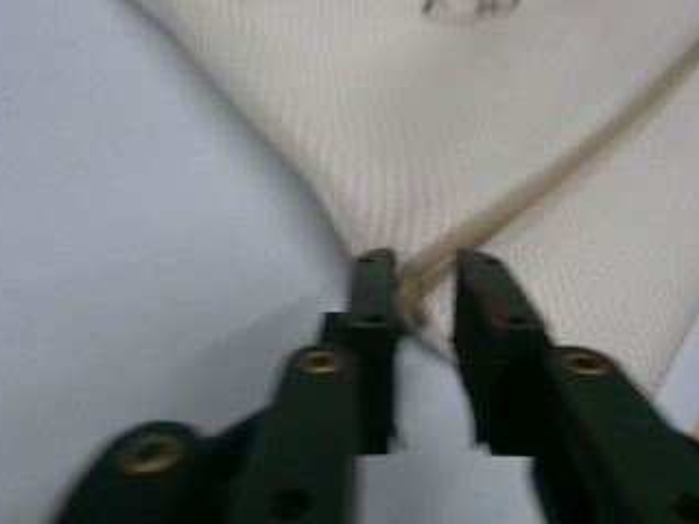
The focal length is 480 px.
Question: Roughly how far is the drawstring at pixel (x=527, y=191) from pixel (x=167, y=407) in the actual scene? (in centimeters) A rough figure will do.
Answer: Close to 14 centimetres.

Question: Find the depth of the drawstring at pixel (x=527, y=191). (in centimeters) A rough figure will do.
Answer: Close to 18 centimetres.

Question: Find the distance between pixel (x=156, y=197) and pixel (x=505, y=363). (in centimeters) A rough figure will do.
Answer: Roughly 11 centimetres.

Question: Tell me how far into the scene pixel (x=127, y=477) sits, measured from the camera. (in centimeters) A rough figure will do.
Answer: Depth: 5 centimetres.

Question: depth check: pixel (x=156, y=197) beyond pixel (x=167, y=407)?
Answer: yes

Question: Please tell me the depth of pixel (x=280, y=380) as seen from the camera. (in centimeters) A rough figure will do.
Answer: 7 centimetres, roughly.

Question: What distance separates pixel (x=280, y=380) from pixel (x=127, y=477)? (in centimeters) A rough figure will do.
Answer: It's about 2 centimetres.

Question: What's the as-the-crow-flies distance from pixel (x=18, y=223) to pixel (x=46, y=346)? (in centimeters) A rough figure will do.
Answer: It comes to 4 centimetres.

